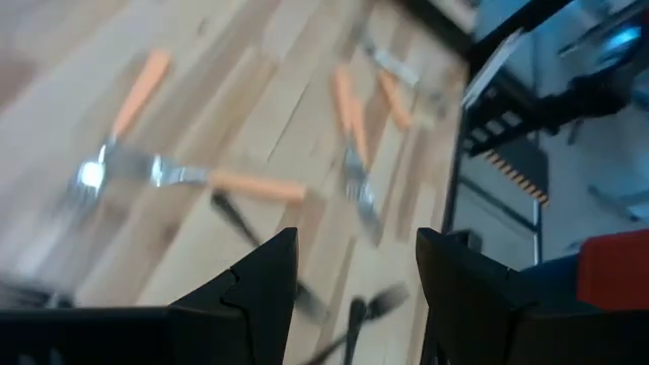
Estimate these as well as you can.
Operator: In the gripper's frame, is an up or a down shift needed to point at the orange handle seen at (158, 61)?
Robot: up
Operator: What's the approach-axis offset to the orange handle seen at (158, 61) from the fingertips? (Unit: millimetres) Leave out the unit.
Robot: 282
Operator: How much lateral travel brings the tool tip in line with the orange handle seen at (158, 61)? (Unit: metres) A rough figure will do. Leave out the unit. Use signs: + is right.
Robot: -0.19
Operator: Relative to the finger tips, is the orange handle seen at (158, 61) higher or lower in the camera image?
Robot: higher
